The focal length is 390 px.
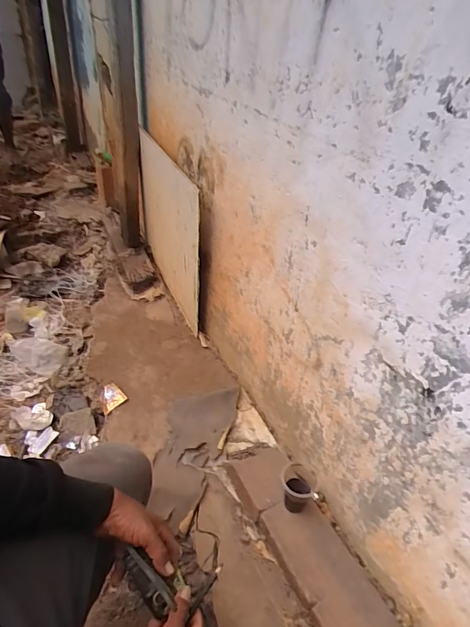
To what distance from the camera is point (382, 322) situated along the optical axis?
0.57 m

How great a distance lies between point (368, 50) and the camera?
49.5 centimetres

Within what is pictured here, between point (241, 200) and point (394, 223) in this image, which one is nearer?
point (394, 223)

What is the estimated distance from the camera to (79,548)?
20.21 inches

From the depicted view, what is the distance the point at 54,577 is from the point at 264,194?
0.71m

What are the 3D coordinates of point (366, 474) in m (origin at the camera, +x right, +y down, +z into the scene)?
(0.231, 0.283, 0.693)

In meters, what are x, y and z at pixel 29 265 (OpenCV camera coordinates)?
(-0.930, -0.217, 1.775)

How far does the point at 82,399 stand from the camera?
1.16m

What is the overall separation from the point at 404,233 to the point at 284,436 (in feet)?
2.02

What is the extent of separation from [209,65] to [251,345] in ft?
2.17

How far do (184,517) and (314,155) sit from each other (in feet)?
2.54

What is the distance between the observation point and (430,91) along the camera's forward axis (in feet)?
1.42

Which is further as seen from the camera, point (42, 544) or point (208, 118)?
point (208, 118)

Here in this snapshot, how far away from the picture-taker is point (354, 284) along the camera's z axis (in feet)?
2.00

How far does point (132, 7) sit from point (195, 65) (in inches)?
23.19

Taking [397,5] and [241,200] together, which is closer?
[397,5]

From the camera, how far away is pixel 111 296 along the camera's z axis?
156.1 cm

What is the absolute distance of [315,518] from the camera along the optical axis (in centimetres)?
79.1

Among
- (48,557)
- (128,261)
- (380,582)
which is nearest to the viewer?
(48,557)

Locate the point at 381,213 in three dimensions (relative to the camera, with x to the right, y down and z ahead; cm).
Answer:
(19.9, -13.6, 53.1)

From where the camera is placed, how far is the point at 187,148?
1155mm

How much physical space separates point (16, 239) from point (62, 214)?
1.103 ft

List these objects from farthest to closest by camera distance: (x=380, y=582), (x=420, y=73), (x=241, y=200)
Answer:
1. (x=241, y=200)
2. (x=380, y=582)
3. (x=420, y=73)
